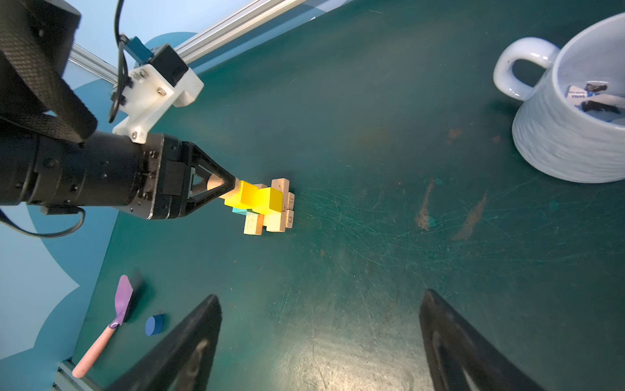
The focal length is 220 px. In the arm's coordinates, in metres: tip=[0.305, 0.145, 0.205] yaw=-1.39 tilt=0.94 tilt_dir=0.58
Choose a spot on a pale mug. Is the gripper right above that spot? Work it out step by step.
Pale mug: at (574, 145)
Spot straight below the gripper: (392, 283)
Gap right in the picture ≈ 0.160 m
Gap up in the picture ≈ 0.096 m
Picture right, in the arm's axes = (cos(yaw), sin(yaw)) = (cos(-1.39), sin(-1.39)) = (0.180, -0.984)
Picture up, in the arm's axes = (-sin(yaw), cos(yaw)) = (0.984, 0.180)
Move = gap right × picture right + gap up × picture up = 0.160 × (0.180, -0.984) + 0.096 × (0.984, 0.180) = (0.123, -0.140) m
Goal = tip + move = (0.305, 0.145) + (0.123, -0.140) = (0.428, 0.005) m
Distance to move = √(0.123² + (-0.140)²) = 0.186 m
Lined up (within 0.02 m)? 0.186 ≥ 0.02, so no
